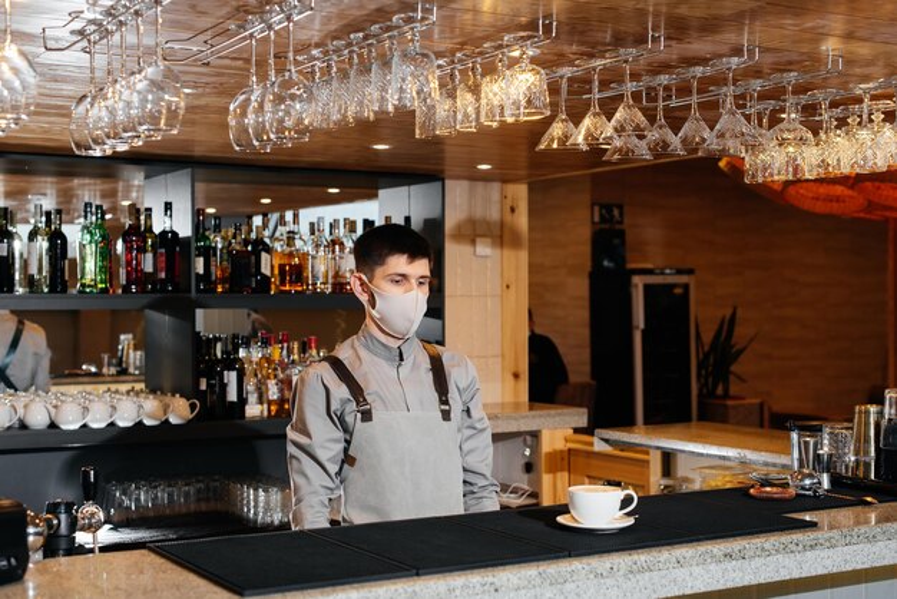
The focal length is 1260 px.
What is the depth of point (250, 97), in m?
2.912
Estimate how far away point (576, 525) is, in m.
2.742
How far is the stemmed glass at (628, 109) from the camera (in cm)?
347.1
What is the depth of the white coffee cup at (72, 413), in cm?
493.0
